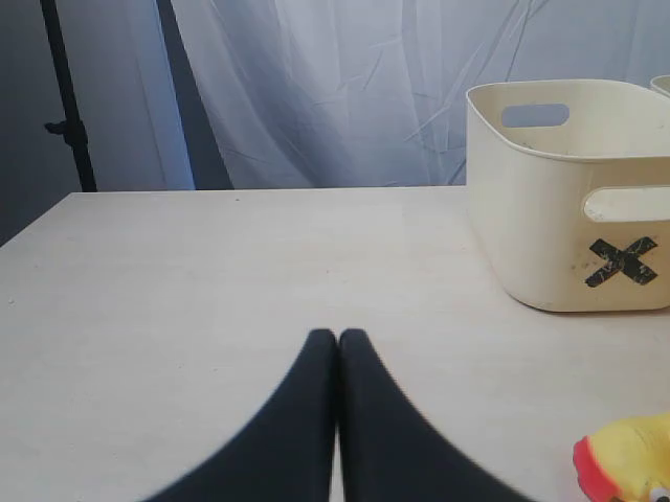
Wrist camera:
- the rubber chicken at (622, 460) L/R of the fingertips: right
- forward reach from the fingertips to the rubber chicken at (622, 460): 11.7 cm
- Aim at the rubber chicken at (622, 460) image vertical direction: down
